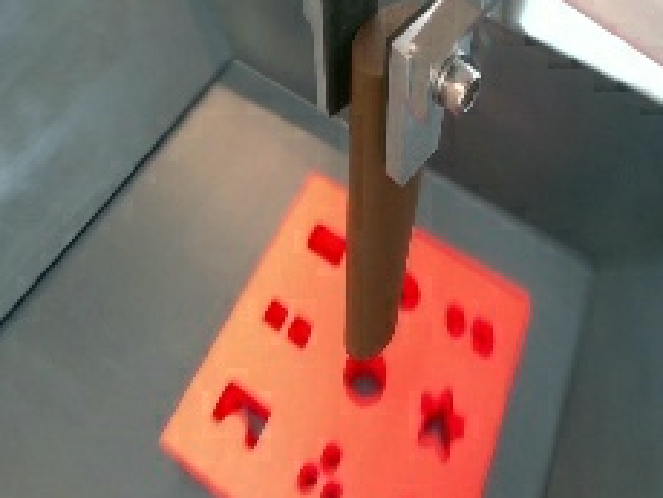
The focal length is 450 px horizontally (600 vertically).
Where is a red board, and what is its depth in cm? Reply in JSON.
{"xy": [381, 464], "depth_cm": 33.9}
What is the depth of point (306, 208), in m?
0.442
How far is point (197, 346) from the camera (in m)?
0.430
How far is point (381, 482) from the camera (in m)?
0.334
